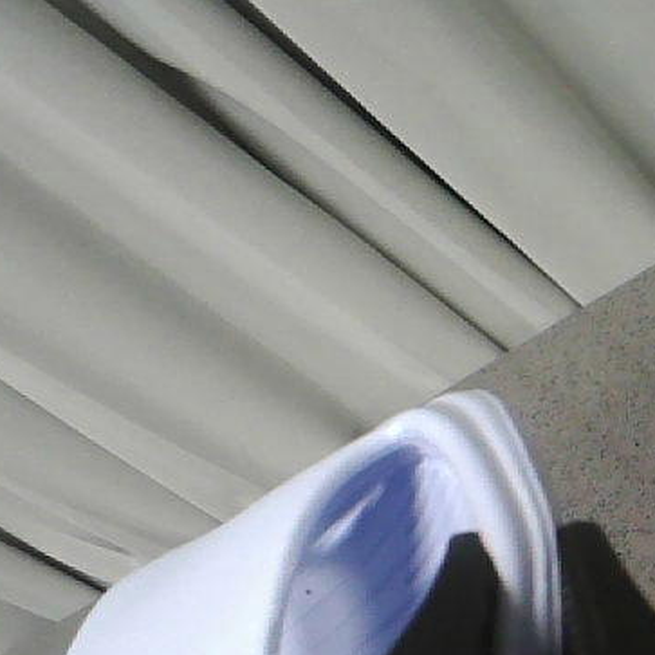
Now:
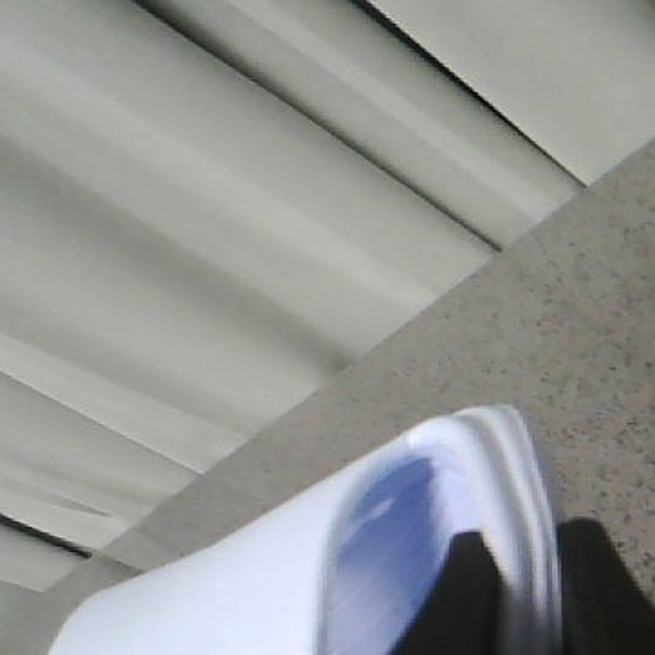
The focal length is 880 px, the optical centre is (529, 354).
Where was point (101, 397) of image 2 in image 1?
[145, 446]
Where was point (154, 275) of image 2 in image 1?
[208, 345]
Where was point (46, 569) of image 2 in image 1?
[61, 599]
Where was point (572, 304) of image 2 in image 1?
[562, 403]
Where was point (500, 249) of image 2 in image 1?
[506, 350]
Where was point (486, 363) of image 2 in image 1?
hidden
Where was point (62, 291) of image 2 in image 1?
[129, 353]
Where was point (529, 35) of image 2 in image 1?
[544, 189]
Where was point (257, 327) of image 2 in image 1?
[289, 396]
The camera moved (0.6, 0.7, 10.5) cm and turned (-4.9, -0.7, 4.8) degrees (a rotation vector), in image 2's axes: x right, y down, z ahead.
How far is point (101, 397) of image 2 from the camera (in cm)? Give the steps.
Match in image 1: (145, 446)
Lens distortion: small
Corrected for the turn = (145, 446) rotated by (4.9, 0.7, -4.8) degrees = (166, 401)
Shift in x = 166 − 101 = 65 px
Pixels from centre = 166 − 529 = -363 px
Depth = (focal length × move right − pixels from centre × move ahead) ÷ shift = (880 × 0.6 − (-363) × 10.5) ÷ 65 = (528 − (-3811.5)) ÷ 65 = 4339.5 ÷ 65 = 66.8 cm
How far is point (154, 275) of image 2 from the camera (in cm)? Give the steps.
Match in image 1: (208, 345)
Lens distortion: small
Corrected for the turn = (208, 345) rotated by (4.9, 0.7, -4.8) degrees = (216, 296)
Shift in x = 216 − 154 = 62 px
Pixels from centre = 216 − 529 = -313 px
Depth = (focal length × move right − pixels from centre × move ahead) ÷ shift = (880 × 0.6 − (-313) × 10.5) ÷ 62 = (528 − (-3286.5)) ÷ 62 = 3814.5 ÷ 62 = 61.5 cm
